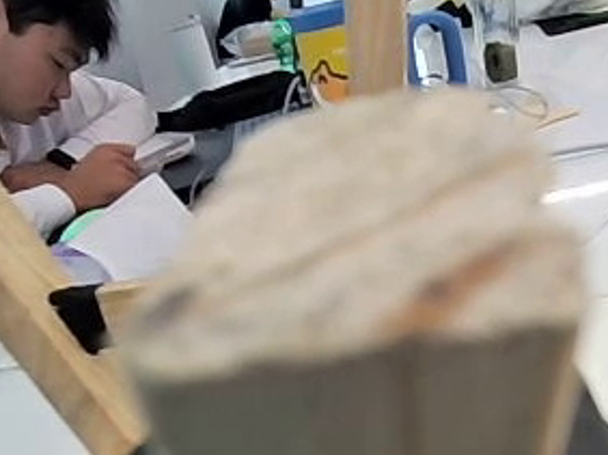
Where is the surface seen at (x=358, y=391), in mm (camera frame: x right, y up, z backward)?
(4, -13, -50)

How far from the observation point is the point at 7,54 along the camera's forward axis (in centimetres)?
103.3

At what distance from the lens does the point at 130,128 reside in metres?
1.320

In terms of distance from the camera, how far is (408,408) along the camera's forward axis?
0.164 ft

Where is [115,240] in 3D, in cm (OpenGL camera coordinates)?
(-18.0, -1.5, -65.1)

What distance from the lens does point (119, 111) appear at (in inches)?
52.63

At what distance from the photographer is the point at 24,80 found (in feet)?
3.457

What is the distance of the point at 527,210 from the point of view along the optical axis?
58mm

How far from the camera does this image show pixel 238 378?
50 mm

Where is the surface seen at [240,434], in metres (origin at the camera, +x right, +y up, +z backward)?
(-0.005, -0.017, -0.052)

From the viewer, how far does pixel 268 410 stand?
5.1 cm

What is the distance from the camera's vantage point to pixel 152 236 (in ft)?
2.212
